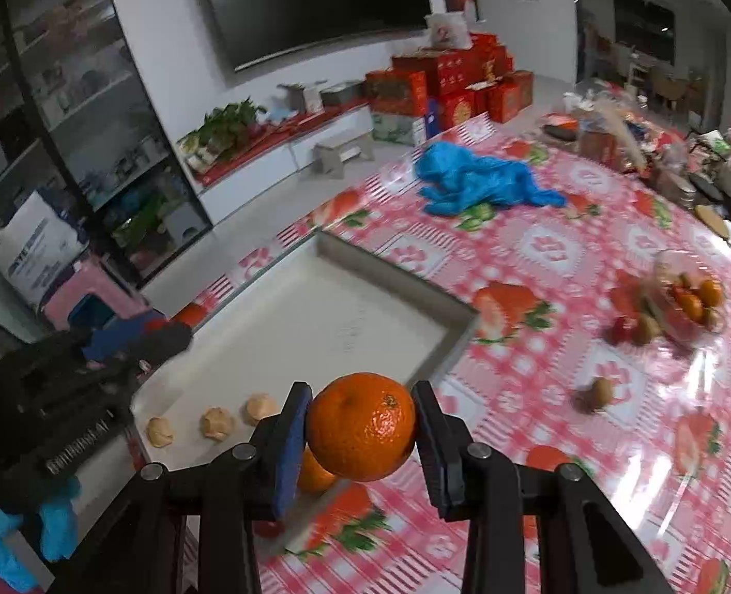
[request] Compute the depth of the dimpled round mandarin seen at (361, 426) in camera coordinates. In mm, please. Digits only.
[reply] 90
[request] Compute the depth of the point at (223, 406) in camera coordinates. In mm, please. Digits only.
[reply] 260
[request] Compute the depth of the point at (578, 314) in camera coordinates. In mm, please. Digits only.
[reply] 265
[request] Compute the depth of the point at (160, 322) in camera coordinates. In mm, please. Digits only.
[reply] 171
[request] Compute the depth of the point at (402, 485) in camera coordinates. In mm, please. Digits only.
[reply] 200
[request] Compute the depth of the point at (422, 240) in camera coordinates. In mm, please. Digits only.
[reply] 367
